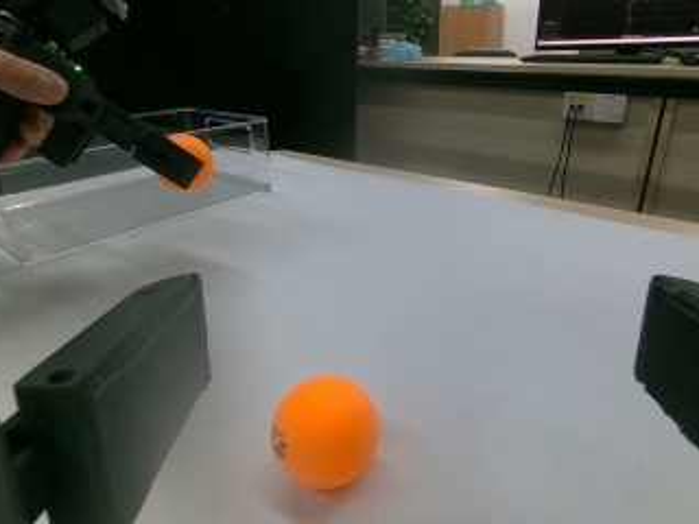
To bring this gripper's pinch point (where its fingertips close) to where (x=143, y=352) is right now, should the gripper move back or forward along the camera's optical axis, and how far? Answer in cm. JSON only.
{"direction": "back", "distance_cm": 3.9}

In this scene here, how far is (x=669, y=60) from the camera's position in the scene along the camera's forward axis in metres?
1.378

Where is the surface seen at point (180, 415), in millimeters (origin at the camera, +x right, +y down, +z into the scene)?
(-30, 28, 87)

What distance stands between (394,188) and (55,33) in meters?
0.325

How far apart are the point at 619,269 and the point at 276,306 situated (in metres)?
0.243

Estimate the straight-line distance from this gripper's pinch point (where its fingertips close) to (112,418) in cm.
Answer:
6.8

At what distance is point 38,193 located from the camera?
36.6cm

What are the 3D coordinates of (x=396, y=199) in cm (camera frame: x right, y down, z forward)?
(4.9, -6.5, 49.0)

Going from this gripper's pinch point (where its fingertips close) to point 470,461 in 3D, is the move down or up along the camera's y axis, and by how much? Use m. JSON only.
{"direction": "down", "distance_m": 0.074}

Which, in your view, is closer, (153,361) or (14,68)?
(153,361)

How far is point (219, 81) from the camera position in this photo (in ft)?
3.414

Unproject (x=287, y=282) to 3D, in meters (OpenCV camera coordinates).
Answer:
(-0.043, 0.014, 0.336)

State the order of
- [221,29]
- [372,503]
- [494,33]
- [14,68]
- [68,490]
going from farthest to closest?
[494,33], [221,29], [14,68], [372,503], [68,490]

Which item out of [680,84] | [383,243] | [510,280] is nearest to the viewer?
[510,280]

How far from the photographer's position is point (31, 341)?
28.4cm

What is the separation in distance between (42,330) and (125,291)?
54 millimetres

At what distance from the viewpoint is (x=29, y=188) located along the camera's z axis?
36.1 centimetres

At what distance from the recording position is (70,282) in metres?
0.351

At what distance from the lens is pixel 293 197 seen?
1.670ft

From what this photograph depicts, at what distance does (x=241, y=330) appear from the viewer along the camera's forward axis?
0.931 feet

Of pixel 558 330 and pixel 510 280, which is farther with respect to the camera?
pixel 510 280

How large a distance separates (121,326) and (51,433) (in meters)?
0.018

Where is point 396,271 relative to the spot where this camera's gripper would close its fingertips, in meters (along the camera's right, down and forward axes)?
(0.019, 0.001, 0.231)

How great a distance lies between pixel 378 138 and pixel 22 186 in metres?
1.673

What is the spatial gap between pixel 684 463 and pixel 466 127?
1.608 metres

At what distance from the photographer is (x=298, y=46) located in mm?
1171

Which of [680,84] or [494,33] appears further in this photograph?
[494,33]
